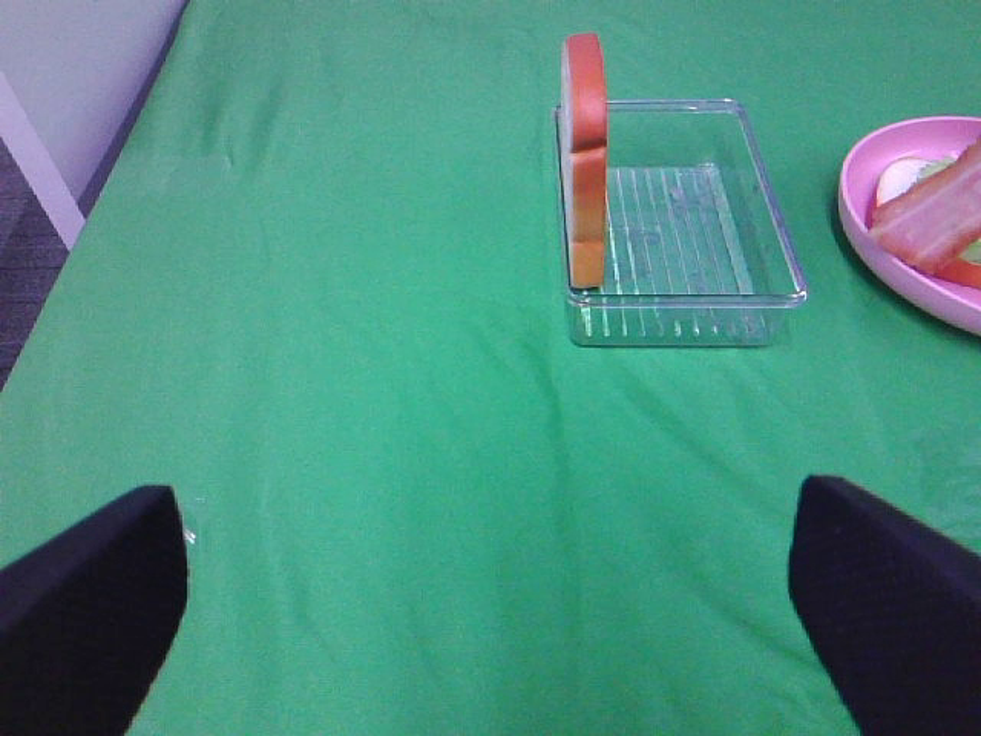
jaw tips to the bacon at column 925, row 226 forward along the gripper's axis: 34.7 centimeters
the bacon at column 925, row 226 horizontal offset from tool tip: Right by 26.8 centimeters
